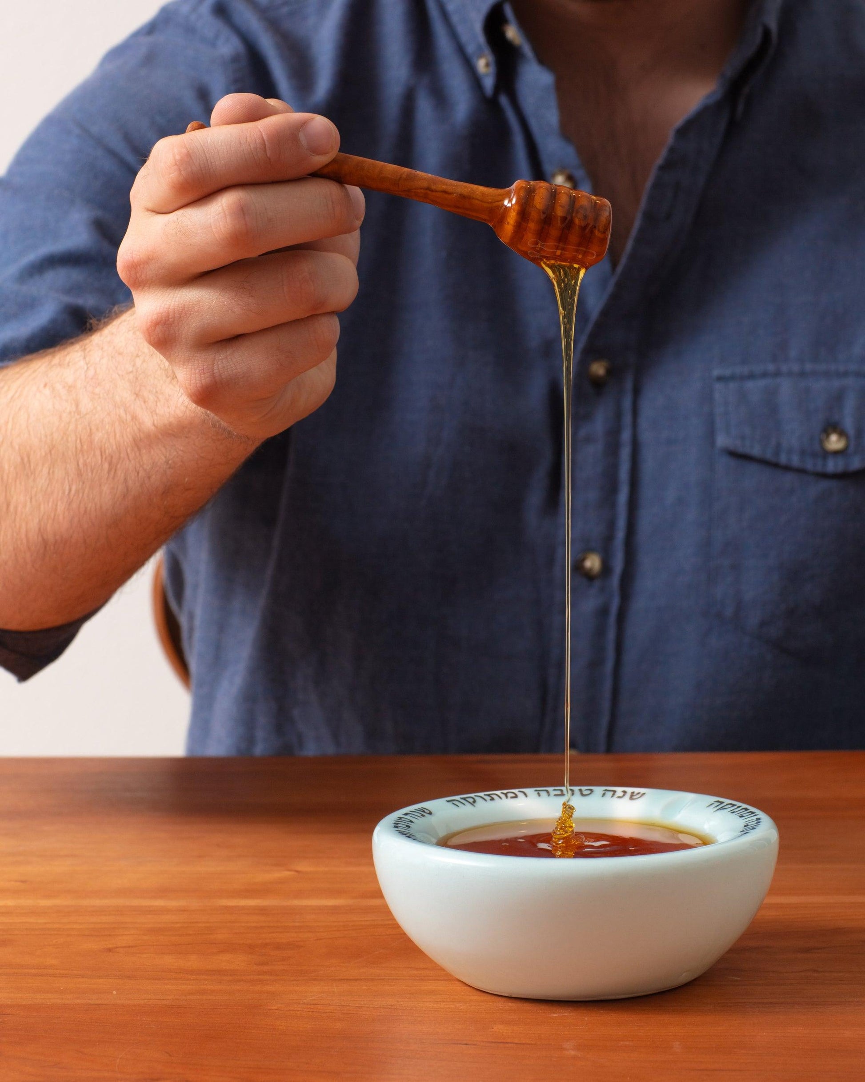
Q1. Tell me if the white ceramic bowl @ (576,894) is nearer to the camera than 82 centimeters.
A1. yes

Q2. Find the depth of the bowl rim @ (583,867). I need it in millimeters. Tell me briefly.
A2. In camera coordinates, the bowl rim @ (583,867) has a depth of 448 millimeters.

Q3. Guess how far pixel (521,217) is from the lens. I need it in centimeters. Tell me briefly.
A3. Pixel (521,217) sits 56.9 centimeters from the camera.

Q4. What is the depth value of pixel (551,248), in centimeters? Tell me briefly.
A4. Measured from the camera, pixel (551,248) is 58.0 centimeters away.

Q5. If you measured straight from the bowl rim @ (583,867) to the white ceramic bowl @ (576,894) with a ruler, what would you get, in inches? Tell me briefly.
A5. Straight-line distance, the bowl rim @ (583,867) to the white ceramic bowl @ (576,894): 0.3 inches.

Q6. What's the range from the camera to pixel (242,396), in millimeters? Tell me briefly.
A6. The range from the camera to pixel (242,396) is 603 millimeters.

